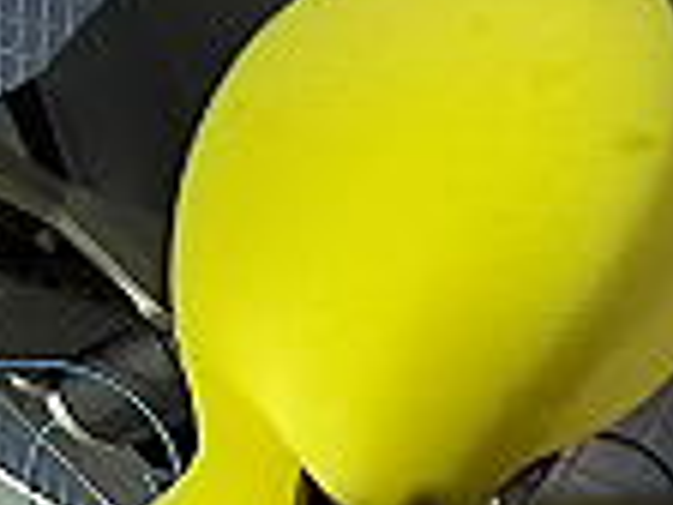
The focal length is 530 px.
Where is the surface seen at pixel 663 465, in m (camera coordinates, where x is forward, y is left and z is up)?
(0.661, -0.373, -0.246)

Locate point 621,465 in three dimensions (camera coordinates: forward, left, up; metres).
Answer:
(0.677, -0.336, -0.255)

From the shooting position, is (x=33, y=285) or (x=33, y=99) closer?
(x=33, y=285)

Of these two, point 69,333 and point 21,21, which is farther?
point 21,21

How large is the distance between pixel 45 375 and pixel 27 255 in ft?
0.403

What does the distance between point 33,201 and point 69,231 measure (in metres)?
0.027

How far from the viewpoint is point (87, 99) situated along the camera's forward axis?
498 mm

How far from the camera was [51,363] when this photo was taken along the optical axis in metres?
0.336

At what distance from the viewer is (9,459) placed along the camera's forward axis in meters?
1.066

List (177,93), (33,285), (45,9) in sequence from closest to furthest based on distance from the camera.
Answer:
(33,285) → (177,93) → (45,9)

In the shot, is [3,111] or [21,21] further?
[21,21]

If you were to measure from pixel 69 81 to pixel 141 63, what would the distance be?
0.106 meters

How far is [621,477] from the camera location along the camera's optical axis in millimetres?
679

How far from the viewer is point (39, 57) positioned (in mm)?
775

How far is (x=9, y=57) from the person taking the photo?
0.796 m

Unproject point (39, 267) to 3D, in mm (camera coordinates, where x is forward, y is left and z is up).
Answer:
(283, 172, -9)

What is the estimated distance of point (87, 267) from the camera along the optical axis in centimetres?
30.6

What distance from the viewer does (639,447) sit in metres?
0.663

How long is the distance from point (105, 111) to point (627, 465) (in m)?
0.716

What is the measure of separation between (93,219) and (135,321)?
0.230ft

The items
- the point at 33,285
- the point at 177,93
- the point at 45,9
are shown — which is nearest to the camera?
the point at 33,285

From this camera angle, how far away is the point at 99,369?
0.343 meters

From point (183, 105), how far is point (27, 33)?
541 mm
